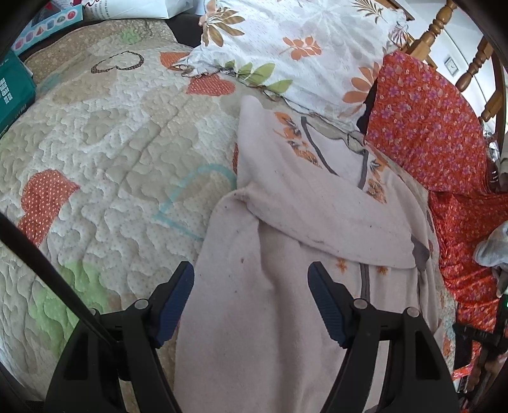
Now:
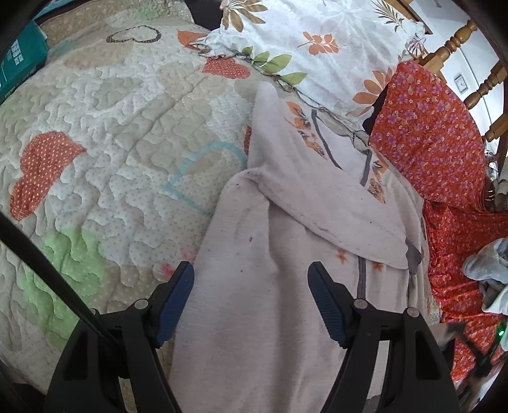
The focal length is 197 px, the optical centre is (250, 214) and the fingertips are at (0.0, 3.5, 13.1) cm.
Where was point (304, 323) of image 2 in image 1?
[303, 339]
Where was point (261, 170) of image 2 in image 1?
[247, 190]
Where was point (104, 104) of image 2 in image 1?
[93, 138]
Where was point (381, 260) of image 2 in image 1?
[385, 263]
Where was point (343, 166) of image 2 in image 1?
[338, 172]
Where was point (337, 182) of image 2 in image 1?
[332, 190]
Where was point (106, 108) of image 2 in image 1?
[95, 142]
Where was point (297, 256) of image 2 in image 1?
[292, 273]
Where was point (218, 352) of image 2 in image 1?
[217, 371]
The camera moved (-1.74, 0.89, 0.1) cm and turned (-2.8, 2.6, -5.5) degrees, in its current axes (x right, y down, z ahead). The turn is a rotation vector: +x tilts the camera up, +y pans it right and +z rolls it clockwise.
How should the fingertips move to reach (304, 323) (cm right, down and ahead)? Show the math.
Match in image 1: (303, 339)
Lens distortion: large, but it has little effect on this depth
With the camera's turn undone = (303, 339) rotated by (2.8, -2.6, 5.5) degrees = (281, 329)
Disparity in x = 281 - 304 = -23 px
Pixels from centre = 281 - 250 = 31 px
Depth = (focal length * move right - pixels from centre * move ahead) / disparity = (197 * (-1.74) - 31 * 0.1) / (-23) = (-342.78 - 3.1) / (-23) = -345.88 / (-23) = 15.0 cm
Right of the camera: about 4.7 cm
Down from the camera: about 9.7 cm
Offset = (right, down, depth) - fingertips = (4.7, 9.7, 15.0) - (0.0, 3.5, 13.1) = (4.7, 6.2, 1.9) cm
Is that point where the fingertips would close? no
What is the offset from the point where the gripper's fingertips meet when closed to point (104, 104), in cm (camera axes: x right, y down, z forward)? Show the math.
Match in image 1: (93, 138)
Lens distortion: too large to triangulate
Estimated depth: about 13.9 cm
Right of the camera: about -15.4 cm
Down from the camera: about -11.6 cm
Offset = (right, down, depth) - fingertips = (-15.4, -11.6, 13.9) - (0.0, 3.5, 13.1) = (-15.4, -15.1, 0.8) cm
Is that point where the fingertips would close? no
